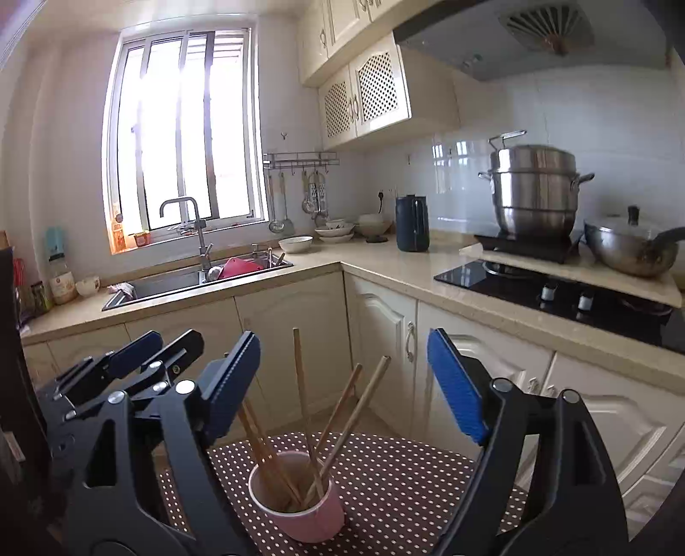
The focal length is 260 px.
- sensor-to-hob at [557, 295] distance (centimetres): 48.3
- closer to viewer the surface at [318, 93] vs the surface at [120, 216]: surface at [120, 216]
- distance the surface at [296, 418] to the hob at [557, 295] (centimetres): 114.7
- point-to-point distance the surface at [120, 216]–the surface at [318, 93] (centimetres): 139.4
- camera-to-surface at [454, 395] distance (centimetres): 8.4
- point-to-point distance the surface at [281, 132]–the surface at [454, 395] (centimetres): 159.5
- the surface at [281, 132] compared to the surface at [324, 404], nearer: surface at [324, 404]
- the surface at [400, 451] ↔ the surface at [324, 404] distance (centimetres): 94.2
